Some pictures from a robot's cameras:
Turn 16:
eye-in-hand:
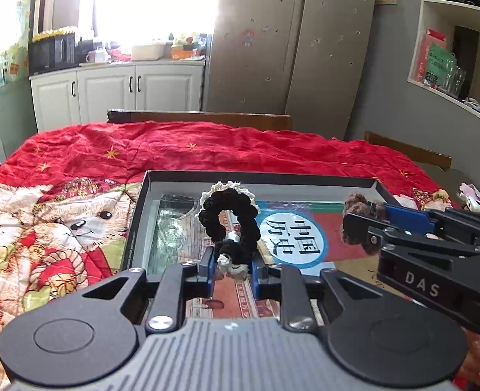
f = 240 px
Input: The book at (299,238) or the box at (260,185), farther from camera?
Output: The box lies farther out.
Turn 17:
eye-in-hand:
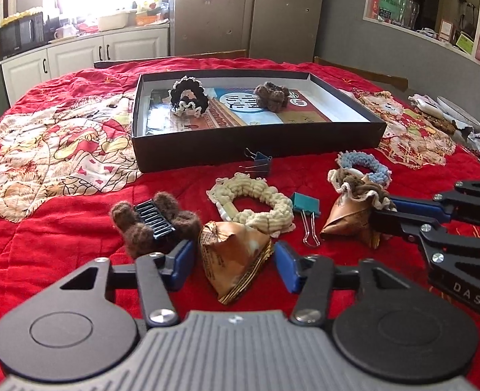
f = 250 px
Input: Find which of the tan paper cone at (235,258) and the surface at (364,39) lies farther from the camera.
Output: The surface at (364,39), it's more distant.
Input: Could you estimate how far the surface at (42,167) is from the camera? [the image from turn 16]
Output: Around 285mm.
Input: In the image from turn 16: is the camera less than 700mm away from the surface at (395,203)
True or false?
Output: true
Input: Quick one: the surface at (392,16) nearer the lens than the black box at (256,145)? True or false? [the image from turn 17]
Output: false
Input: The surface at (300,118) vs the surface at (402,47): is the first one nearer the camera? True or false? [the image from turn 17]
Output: true
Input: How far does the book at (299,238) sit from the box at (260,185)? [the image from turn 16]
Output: 79mm
